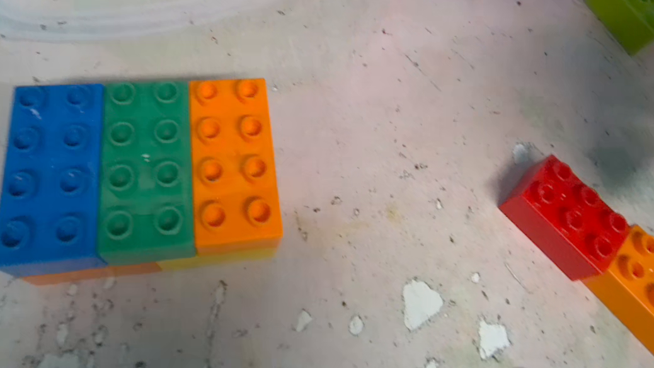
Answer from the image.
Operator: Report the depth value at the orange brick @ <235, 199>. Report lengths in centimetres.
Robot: 15.8
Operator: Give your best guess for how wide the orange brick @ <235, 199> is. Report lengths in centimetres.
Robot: 3.0
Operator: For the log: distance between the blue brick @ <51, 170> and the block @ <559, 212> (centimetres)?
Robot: 21.7
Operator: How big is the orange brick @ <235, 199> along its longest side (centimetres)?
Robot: 6.4
